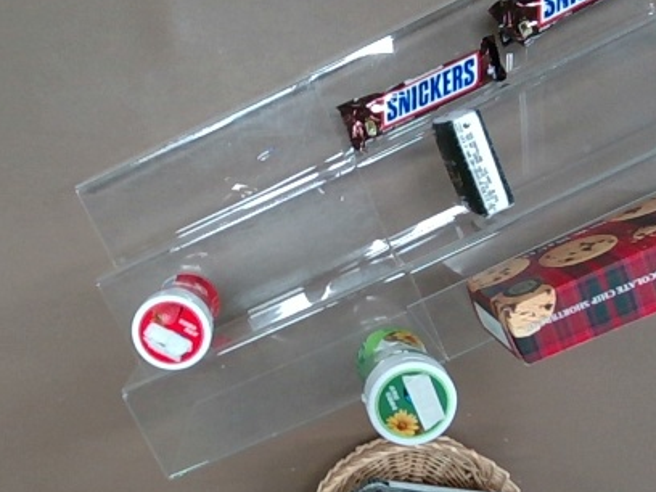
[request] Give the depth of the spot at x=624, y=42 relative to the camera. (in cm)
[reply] 56.0
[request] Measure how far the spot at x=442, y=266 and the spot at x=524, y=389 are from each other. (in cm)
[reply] 15.9
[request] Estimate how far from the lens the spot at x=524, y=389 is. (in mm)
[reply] 614
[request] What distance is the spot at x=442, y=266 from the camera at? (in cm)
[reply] 56.0
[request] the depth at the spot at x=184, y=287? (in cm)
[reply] 43.2
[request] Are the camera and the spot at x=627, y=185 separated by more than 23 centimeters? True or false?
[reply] true
